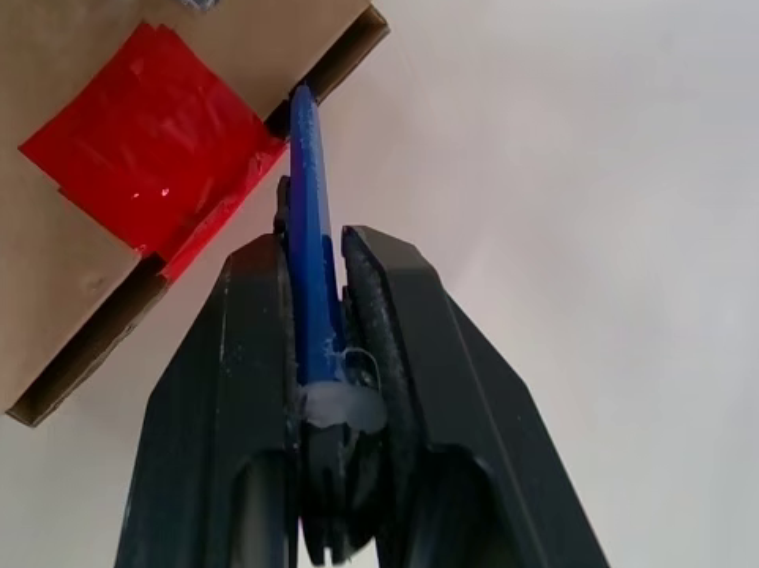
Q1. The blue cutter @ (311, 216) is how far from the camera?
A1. around 0.086 m

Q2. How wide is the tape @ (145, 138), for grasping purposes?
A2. around 0.038 m

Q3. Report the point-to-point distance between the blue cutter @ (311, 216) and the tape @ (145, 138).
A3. around 0.051 m

